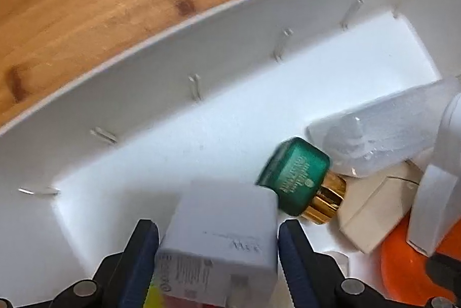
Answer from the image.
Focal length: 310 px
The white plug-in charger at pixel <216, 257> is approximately 41 millimeters in width.
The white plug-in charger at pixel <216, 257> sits 100 millimeters from the camera.
